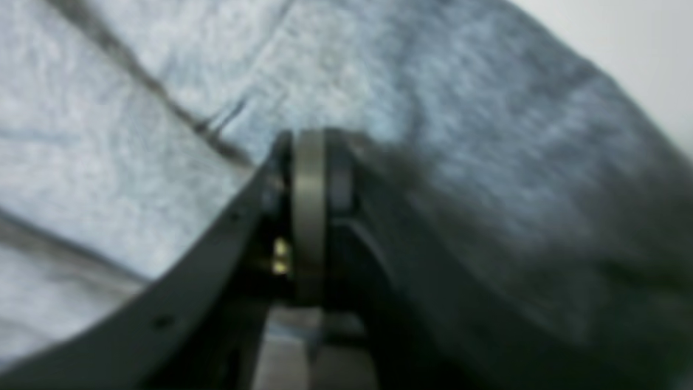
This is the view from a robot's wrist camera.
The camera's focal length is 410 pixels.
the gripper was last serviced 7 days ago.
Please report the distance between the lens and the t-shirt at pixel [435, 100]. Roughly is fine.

about 11 centimeters

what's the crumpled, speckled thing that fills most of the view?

a piece of cloth, maybe a t-shirt

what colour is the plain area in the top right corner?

it's white or very pale grey.

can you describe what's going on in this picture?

a dark gripper reaches up from the bottom of the view, over a crumpled blue-grey piece of cloth that fills most of the photo. the cloth has several folds on the left, and a pale surface shows in the top right corner. the whole picture is quite blurry.

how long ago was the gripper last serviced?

7 days ago

